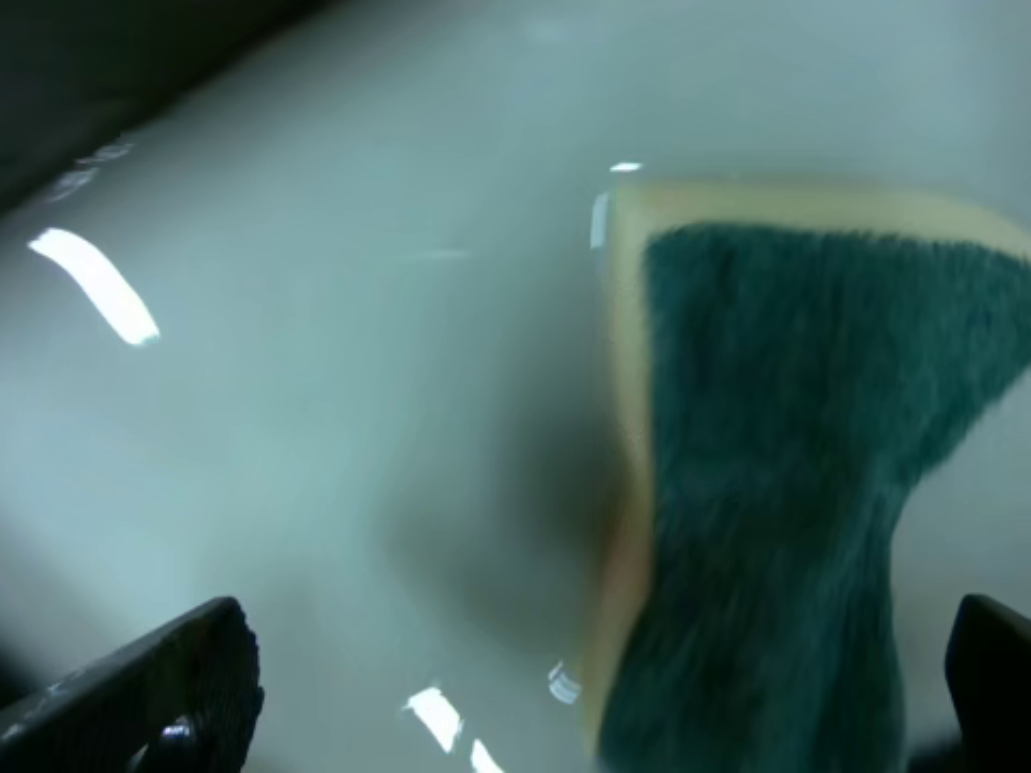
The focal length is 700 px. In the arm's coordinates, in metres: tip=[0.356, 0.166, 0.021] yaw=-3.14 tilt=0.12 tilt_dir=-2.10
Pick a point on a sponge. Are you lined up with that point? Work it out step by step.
Sponge: at (838, 312)
Spot straight below the gripper: (587, 524)
Error right in the picture: about 0.036 m
Error up in the picture: about 0.040 m
Picture right, in the arm's axes = (cos(yaw), sin(yaw)) = (cos(-3.14), sin(-3.14)) = (-1.000, -0.002)
Picture up, in the arm's axes = (-sin(yaw), cos(yaw)) = (0.002, -1.000)
Move = error right * picture right + error up * picture up = 0.036 * (-1.000, -0.002) + 0.040 * (0.002, -1.000) = (-0.036, -0.040) m
Goal = tip + move = (0.356, 0.166) + (-0.036, -0.040) = (0.320, 0.126) m
Distance to move = sqrt((-0.036)^2 + (-0.040)^2) = 0.054 m
Lined up (within 0.02 m)? 0.054 >= 0.02, so no
